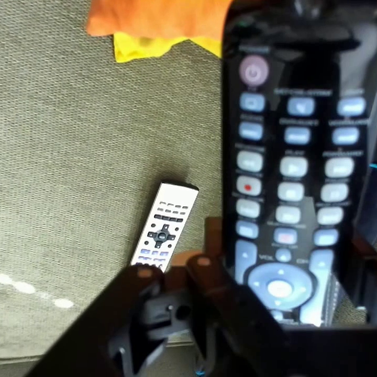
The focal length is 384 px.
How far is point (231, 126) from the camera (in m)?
0.125
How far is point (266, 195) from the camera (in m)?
0.133
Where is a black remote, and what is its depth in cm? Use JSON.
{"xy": [297, 135], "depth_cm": 11.9}
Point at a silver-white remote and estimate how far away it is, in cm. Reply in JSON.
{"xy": [165, 225], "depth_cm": 49.7}
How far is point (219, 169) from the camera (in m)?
0.511
